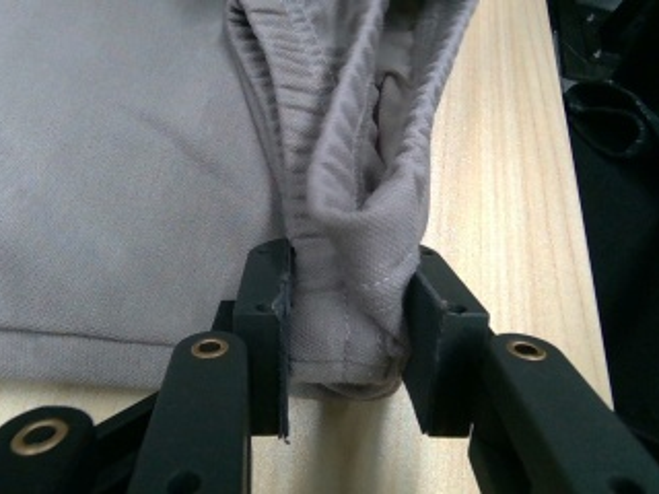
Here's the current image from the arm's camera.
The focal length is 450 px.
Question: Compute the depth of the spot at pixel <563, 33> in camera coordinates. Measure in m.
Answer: Around 1.076 m.

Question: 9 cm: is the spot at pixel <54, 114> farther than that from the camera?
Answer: yes

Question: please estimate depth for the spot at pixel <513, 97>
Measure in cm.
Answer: The spot at pixel <513, 97> sits about 16.1 cm away.

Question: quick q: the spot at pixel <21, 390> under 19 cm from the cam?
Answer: yes

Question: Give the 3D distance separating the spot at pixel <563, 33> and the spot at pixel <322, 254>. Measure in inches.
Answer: My estimate is 48.5 in.

